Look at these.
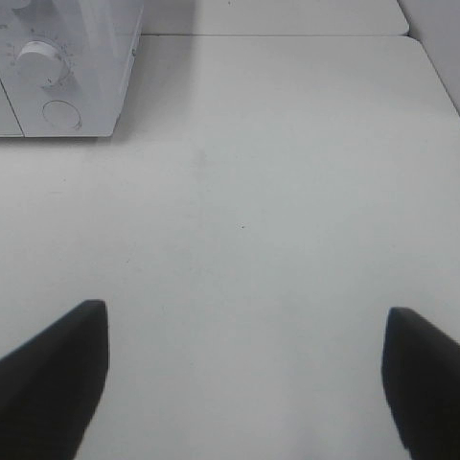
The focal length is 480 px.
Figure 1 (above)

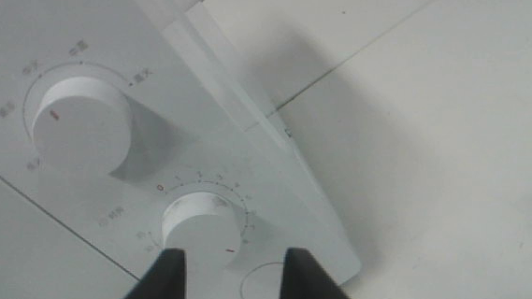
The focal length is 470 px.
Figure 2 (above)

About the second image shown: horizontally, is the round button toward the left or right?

Left.

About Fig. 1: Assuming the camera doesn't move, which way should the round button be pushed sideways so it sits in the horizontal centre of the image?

Right.

